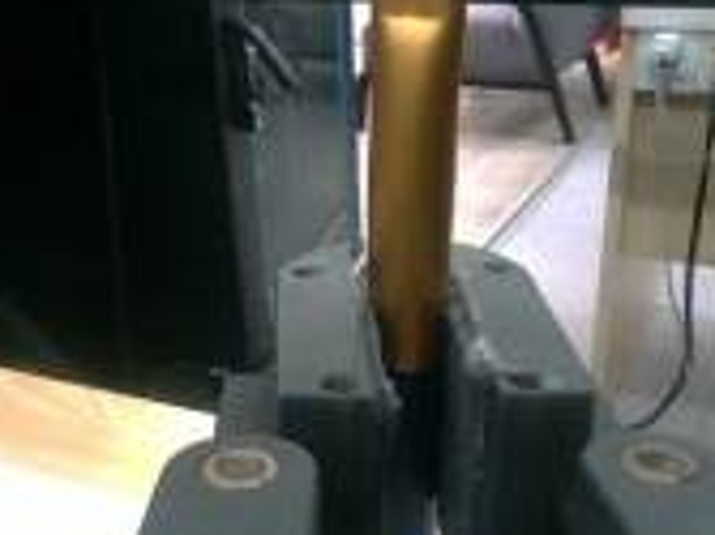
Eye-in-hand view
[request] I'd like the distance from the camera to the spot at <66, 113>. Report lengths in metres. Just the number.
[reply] 1.354
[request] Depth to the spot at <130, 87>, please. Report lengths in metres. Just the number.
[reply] 1.382
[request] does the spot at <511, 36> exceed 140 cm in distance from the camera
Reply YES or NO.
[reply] YES
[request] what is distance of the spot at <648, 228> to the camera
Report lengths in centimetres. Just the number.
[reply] 146.4
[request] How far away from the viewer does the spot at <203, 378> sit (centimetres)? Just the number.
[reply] 161.5
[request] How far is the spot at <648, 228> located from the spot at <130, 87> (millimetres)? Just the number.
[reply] 812
